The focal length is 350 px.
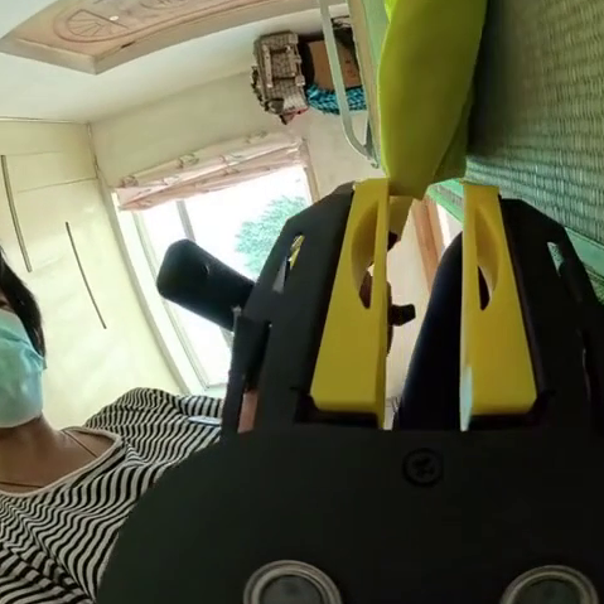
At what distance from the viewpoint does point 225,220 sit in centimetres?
427.8

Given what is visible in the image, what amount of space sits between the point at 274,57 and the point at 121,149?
2.428 meters

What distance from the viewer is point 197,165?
373.0cm

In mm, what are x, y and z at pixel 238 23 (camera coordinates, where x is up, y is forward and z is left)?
(1916, 2062, 619)

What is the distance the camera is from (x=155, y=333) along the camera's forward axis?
501.5 cm

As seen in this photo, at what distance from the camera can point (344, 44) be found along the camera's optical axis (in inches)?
91.92

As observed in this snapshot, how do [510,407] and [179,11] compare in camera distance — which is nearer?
[510,407]

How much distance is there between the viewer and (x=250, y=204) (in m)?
4.105

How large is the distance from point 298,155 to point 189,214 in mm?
1637

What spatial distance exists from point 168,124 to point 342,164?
2040mm

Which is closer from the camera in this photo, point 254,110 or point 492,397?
point 492,397

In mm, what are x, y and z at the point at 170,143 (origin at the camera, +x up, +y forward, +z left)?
(1641, 3701, 1582)

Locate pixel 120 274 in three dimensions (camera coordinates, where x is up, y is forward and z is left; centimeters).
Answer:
(21.8, 449.1, 238.6)

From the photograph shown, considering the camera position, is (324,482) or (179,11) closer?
(324,482)

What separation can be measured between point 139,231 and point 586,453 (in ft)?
16.467

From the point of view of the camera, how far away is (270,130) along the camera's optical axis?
11.416 ft

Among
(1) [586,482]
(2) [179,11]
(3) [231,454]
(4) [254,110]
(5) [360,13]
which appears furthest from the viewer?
(4) [254,110]

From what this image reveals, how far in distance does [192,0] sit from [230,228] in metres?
2.767

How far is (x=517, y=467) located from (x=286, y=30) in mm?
3104

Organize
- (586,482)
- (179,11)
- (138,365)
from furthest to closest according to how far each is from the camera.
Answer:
1. (138,365)
2. (179,11)
3. (586,482)

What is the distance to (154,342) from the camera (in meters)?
5.037

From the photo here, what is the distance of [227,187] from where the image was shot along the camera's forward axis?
3.820 meters

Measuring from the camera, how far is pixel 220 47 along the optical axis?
2456 mm
